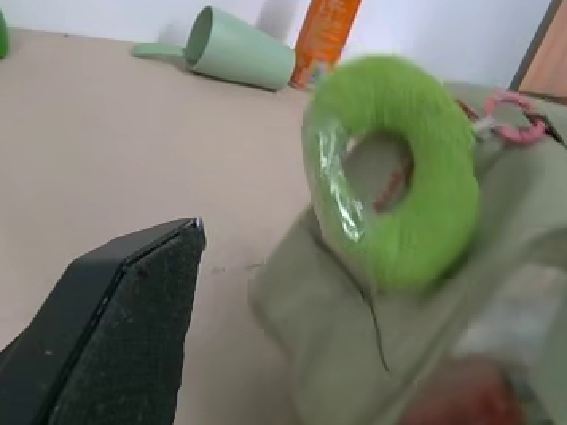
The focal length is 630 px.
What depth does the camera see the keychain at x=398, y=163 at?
0.215m.
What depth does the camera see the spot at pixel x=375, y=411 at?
0.209m.
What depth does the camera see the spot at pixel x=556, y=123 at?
0.223m.
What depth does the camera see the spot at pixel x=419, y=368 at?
0.200m.
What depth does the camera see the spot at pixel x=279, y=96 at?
0.721m.
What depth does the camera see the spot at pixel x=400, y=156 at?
0.214m.
